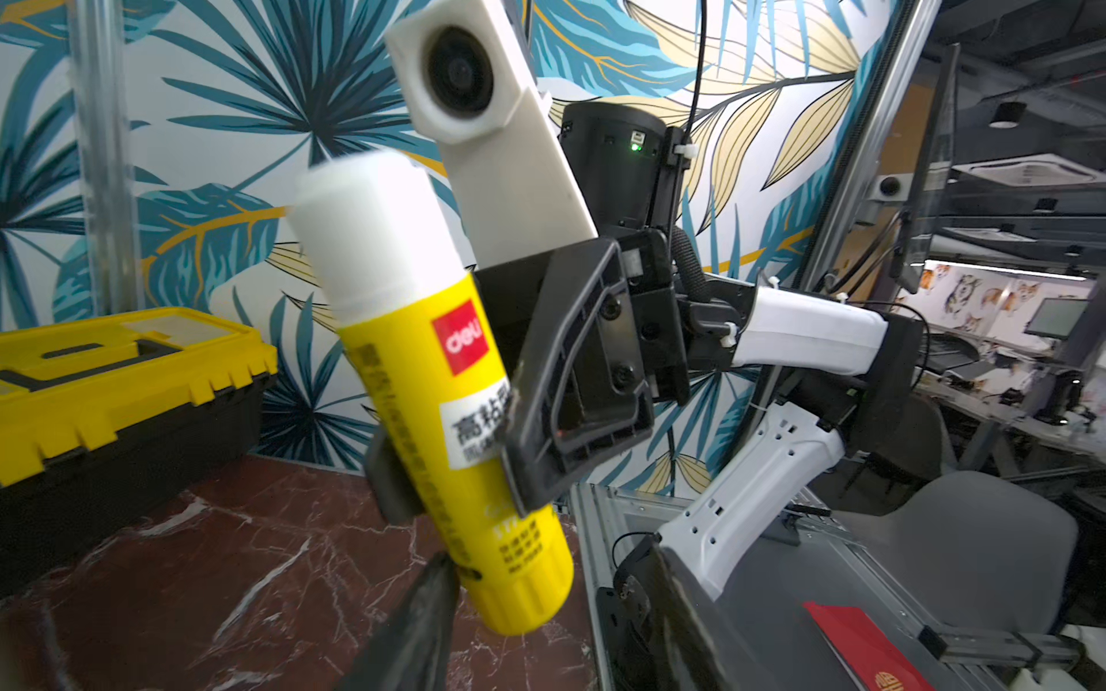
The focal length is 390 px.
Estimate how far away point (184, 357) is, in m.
0.452
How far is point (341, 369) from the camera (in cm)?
63.1
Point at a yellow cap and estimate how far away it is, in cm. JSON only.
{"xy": [520, 603], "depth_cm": 7.9}
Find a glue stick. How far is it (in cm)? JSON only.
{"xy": [366, 219], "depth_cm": 5.7}
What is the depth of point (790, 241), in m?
0.620
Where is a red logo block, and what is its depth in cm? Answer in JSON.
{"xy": [458, 327], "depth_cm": 6.5}
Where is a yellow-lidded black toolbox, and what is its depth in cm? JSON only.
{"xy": [128, 394], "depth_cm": 39.4}
